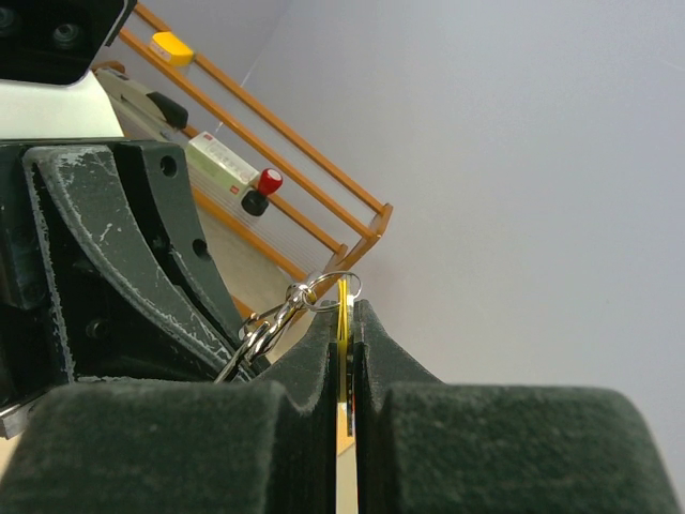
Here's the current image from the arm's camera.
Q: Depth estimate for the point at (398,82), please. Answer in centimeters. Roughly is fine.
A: 71 centimeters
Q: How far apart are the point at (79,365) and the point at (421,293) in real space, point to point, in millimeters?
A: 643 millimeters
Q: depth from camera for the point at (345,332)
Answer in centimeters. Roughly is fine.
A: 11 centimeters
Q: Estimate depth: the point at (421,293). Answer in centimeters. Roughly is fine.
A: 74 centimeters
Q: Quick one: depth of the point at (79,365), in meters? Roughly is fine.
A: 0.14 meters
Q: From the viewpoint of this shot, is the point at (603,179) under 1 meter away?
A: yes
